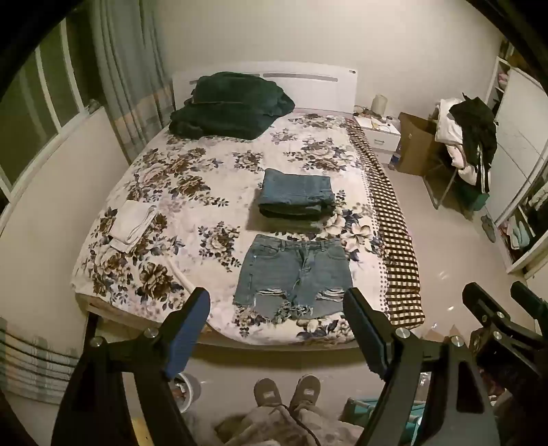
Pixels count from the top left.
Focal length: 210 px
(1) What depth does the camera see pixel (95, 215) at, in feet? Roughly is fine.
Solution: 4
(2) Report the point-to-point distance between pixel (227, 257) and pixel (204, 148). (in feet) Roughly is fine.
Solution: 3
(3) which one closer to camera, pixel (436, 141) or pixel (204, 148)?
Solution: pixel (204, 148)
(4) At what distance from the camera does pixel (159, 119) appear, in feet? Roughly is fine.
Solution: 5
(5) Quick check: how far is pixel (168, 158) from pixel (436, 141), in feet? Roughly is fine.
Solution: 8
